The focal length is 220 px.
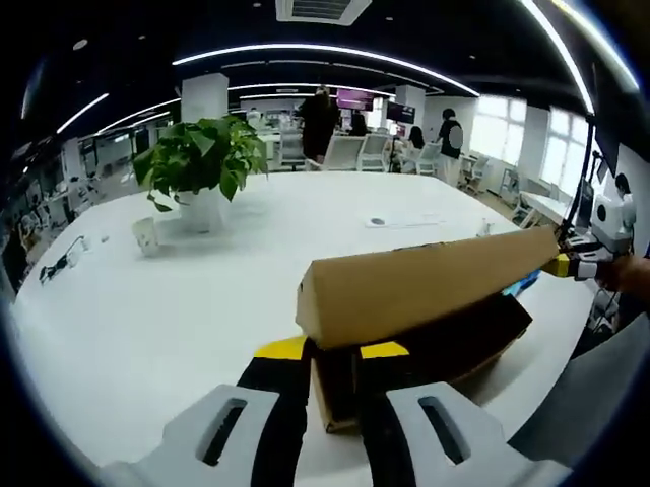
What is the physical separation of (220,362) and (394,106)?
4.157m

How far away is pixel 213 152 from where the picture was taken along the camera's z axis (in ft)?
1.254

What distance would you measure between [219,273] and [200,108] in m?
5.631

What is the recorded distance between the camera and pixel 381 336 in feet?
0.292

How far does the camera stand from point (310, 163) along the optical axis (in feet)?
7.171

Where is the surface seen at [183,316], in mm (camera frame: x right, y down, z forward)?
(-246, 124, 276)

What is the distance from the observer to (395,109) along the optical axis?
3.236 m

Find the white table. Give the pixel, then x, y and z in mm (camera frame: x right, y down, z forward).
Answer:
(152,304), at (-330, 118, 278)

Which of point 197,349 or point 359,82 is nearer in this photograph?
point 197,349

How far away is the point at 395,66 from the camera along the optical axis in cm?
388.6

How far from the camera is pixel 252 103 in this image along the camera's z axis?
17.487ft

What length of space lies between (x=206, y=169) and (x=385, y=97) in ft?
23.864

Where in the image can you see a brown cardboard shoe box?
(457,350)

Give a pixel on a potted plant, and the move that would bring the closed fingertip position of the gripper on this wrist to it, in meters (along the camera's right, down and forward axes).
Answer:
(198, 163), offset (-0.279, -0.213, 0.243)

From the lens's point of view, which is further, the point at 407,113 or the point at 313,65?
the point at 313,65

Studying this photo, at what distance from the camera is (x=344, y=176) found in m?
1.020

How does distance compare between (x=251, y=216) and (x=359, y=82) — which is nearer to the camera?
(x=251, y=216)

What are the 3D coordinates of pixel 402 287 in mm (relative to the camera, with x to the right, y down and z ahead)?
(34, 22, 97)

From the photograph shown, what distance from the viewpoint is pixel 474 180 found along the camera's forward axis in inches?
151.97

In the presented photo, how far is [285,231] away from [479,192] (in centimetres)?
509.4
